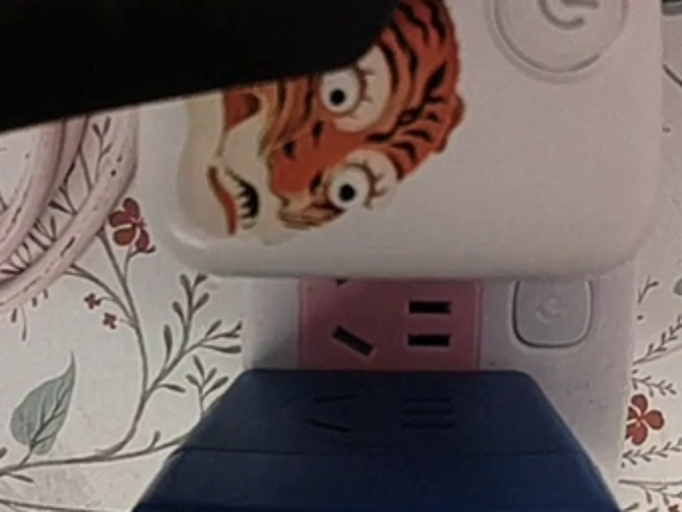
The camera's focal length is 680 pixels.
Looking at this photo, what's the depth of point column 432, row 504? A rough figure will do. about 7 centimeters
Farther one, point column 444, row 87 or point column 285, row 396? point column 285, row 396
Range to point column 648, row 99? A rough figure will do. about 7 centimeters
